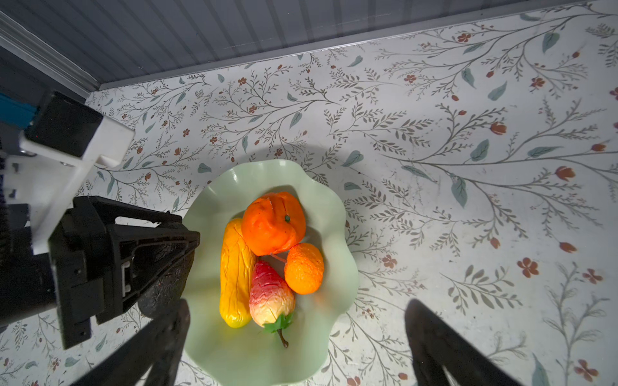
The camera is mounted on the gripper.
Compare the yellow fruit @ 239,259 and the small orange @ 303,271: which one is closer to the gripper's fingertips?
The small orange
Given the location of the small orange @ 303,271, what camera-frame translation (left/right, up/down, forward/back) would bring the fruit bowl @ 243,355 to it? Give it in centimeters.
Right 6.6 cm, up 9.3 cm, back 1.3 cm
